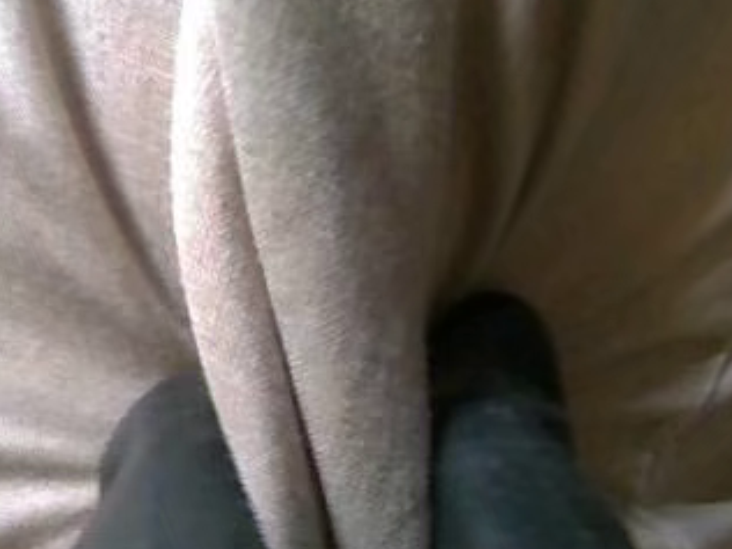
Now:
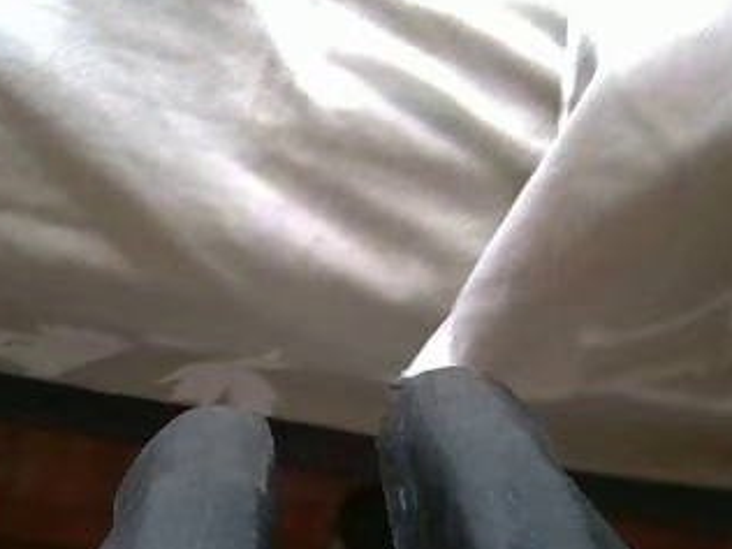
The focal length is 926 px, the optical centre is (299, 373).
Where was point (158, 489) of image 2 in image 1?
on the gripper
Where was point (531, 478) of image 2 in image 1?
on the gripper
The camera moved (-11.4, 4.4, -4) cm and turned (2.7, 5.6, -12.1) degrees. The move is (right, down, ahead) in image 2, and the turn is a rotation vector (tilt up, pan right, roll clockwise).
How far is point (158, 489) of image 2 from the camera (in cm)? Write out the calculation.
In image 1: it moves with the camera, so can't triangulate
Depth by eye ~ 7.4 cm
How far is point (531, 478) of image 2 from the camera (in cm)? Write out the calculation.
In image 1: it moves with the camera, so can't triangulate
Depth by eye ~ 7.3 cm
